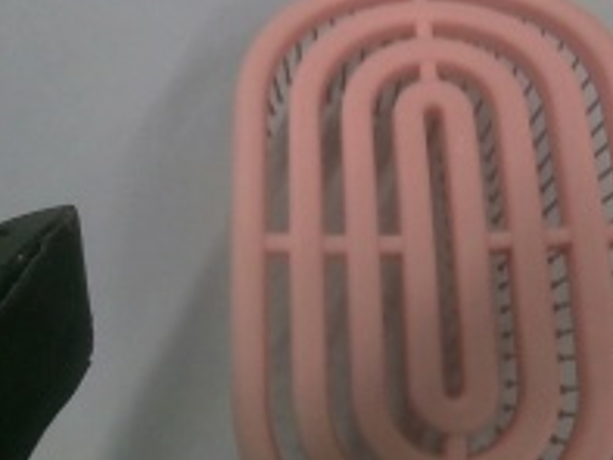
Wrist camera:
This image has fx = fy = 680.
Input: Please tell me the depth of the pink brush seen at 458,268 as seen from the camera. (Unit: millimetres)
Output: 116 mm
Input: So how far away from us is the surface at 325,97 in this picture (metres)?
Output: 0.125 m
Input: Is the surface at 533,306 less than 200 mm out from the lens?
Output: yes
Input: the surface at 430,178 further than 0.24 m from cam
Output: no
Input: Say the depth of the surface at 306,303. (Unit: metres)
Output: 0.112 m
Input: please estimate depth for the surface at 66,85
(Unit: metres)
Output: 0.155 m
